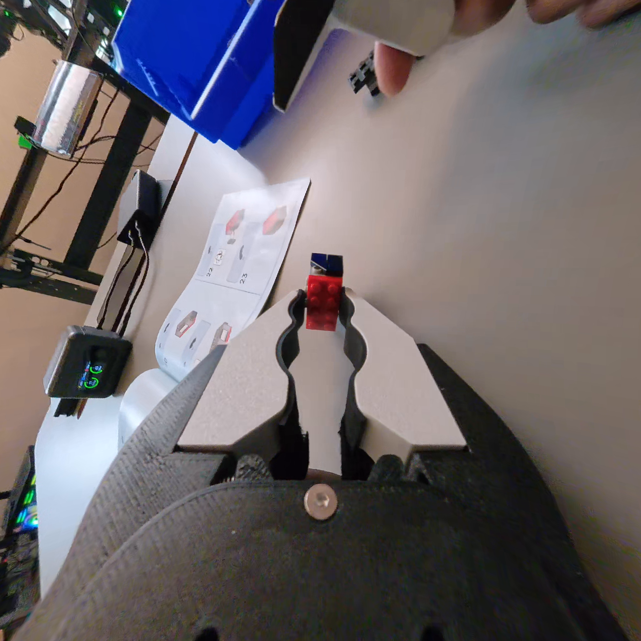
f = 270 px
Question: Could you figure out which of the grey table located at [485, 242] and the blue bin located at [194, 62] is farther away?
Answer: I think the blue bin.

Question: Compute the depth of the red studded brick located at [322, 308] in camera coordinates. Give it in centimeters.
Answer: Estimated at 13.1 centimeters.

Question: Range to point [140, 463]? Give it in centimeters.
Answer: Around 6.0 centimeters.

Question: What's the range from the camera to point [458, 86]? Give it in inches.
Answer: About 5.8 inches.

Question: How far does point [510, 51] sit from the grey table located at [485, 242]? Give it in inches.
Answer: That's roughly 4.1 inches.

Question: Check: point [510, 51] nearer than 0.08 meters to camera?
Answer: no

